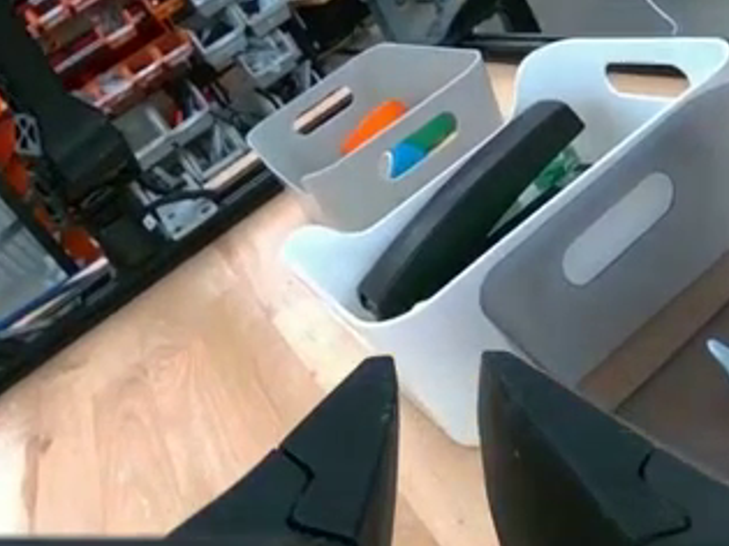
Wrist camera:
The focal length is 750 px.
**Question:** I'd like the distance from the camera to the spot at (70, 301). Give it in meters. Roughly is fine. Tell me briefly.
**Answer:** The spot at (70, 301) has a depth from the camera of 0.70 meters.

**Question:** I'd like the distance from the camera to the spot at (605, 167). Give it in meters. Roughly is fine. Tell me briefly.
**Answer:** The spot at (605, 167) has a depth from the camera of 0.28 meters.

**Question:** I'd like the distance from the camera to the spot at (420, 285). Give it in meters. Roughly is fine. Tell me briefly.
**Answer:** The spot at (420, 285) has a depth from the camera of 0.37 meters.

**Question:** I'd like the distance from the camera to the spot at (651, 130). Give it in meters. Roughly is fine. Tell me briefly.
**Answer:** The spot at (651, 130) has a depth from the camera of 0.29 meters.

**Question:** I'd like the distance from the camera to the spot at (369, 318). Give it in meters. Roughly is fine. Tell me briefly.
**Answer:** The spot at (369, 318) has a depth from the camera of 0.39 meters.

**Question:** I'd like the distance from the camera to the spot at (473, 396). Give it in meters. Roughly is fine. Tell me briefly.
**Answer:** The spot at (473, 396) has a depth from the camera of 0.30 meters.

